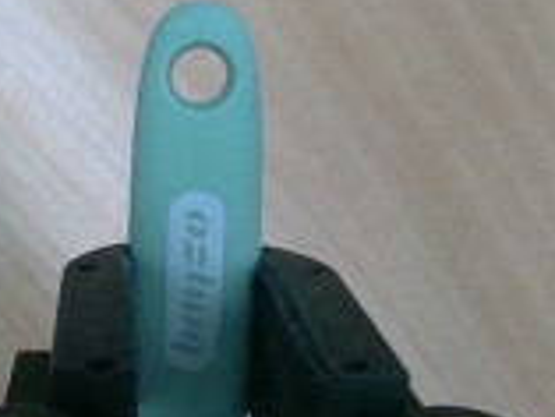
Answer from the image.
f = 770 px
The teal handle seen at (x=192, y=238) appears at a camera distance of 0.094 m.
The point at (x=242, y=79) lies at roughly 0.092 m from the camera.
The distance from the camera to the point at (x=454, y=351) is 0.237 m.
